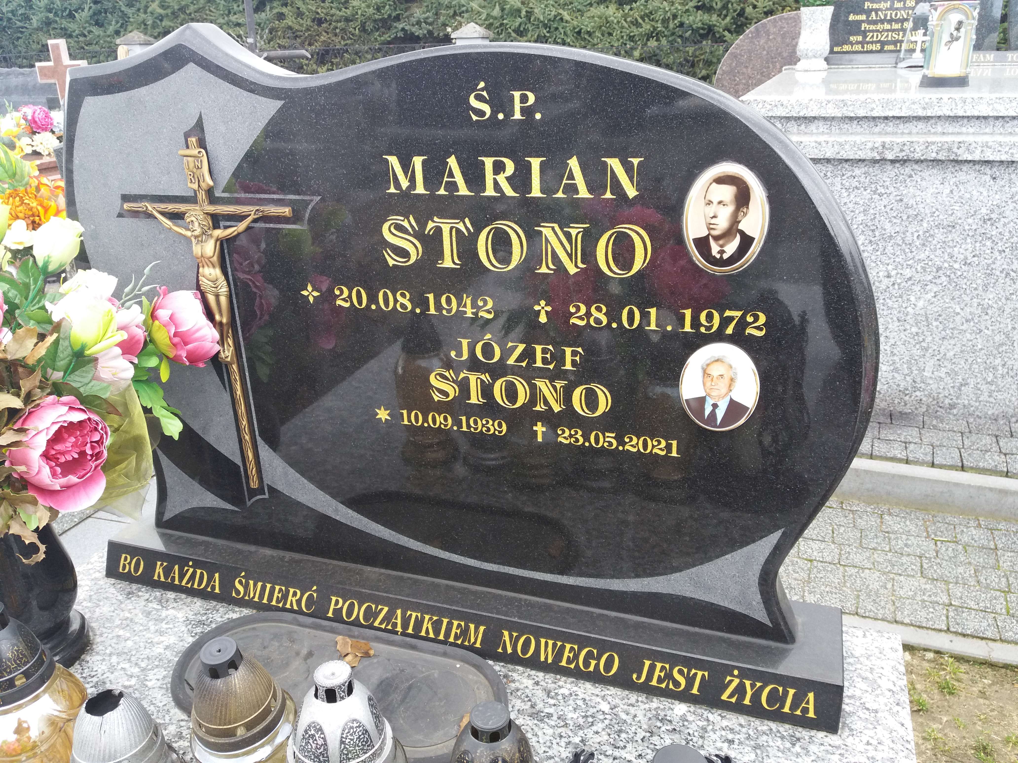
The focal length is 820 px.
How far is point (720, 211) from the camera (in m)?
0.905
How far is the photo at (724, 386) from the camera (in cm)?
98.1
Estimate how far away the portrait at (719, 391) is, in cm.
98.4
